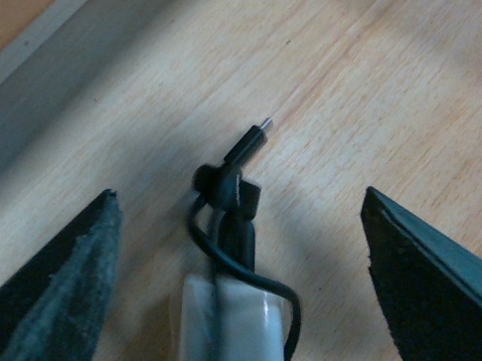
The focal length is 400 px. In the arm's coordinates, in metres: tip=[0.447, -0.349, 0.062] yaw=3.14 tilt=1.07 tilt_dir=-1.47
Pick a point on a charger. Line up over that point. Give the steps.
Charger: at (226, 320)
Going straight down, the gripper lands at: (243, 262)
Offset right in the picture ≈ -0.006 m
Offset up in the picture ≈ -0.022 m
Picture right, in the arm's axes = (cos(yaw), sin(yaw)) = (cos(3.14), sin(3.14)) = (-1.000, 0.002)
Picture up, in the arm's axes = (-sin(yaw), cos(yaw)) = (-0.002, -1.000)
Move = offset right · picture right + offset up · picture up = -0.006 · (-1.000, 0.002) + (-0.022) · (-0.002, -1.000) = (0.006, 0.022) m
New position = tip + move = (0.447, -0.349) + (0.006, 0.022) = (0.453, -0.327) m
Length of the move = √(0.006² + 0.022²) = 0.023 m
Lined up before moving (within 0.02 m)? 0.023 ≥ 0.02, so no
